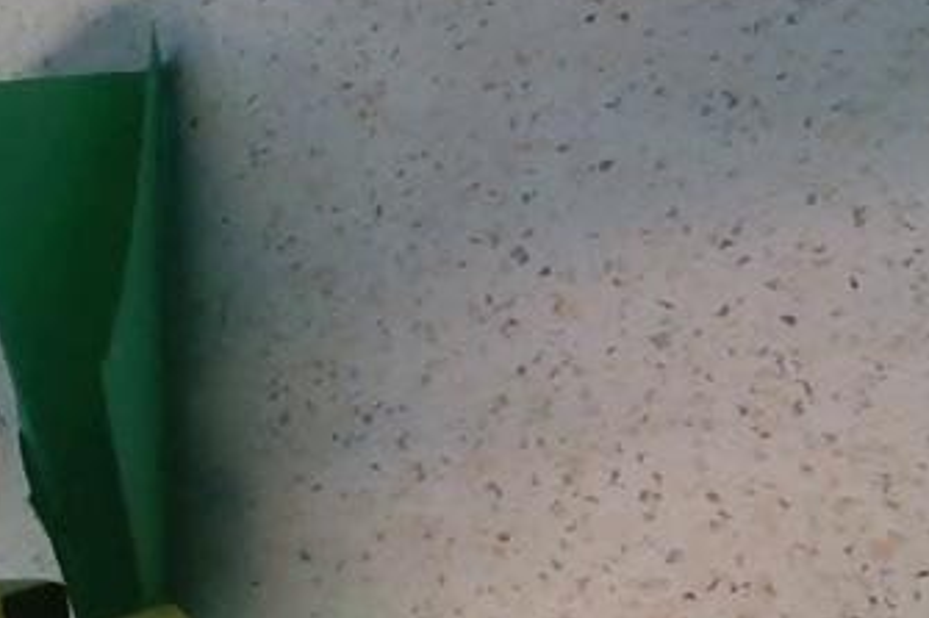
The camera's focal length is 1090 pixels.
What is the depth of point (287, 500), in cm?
27.6
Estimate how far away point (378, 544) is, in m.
0.258
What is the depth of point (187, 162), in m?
0.303
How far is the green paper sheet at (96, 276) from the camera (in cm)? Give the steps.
Physical span ≈ 12.3 cm
Edge pixels: (43, 77), (165, 530)
Span in pixels = √((165 - 43)² + (530 - 77)²) = 469 px
Depth = focal length · physical span / span in pixels = 1090 · 12.3 / 469 = 28.6 cm
